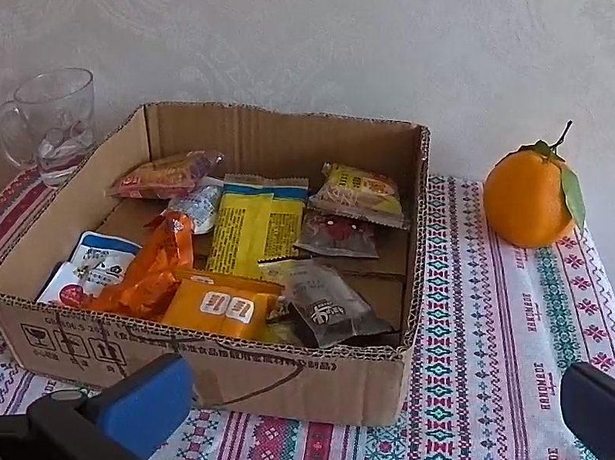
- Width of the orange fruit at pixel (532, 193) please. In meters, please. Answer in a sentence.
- The true width of the orange fruit at pixel (532, 193) is 0.081 m.
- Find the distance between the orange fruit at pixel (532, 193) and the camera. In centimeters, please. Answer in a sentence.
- Along the camera's viewing axis, the orange fruit at pixel (532, 193) is 44.4 cm out.
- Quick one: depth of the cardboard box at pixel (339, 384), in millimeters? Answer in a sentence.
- The cardboard box at pixel (339, 384) is at a depth of 281 mm.
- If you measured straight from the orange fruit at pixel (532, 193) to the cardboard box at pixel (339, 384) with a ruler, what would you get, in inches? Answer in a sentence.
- As the crow flies, the orange fruit at pixel (532, 193) to the cardboard box at pixel (339, 384) is 9.5 in.
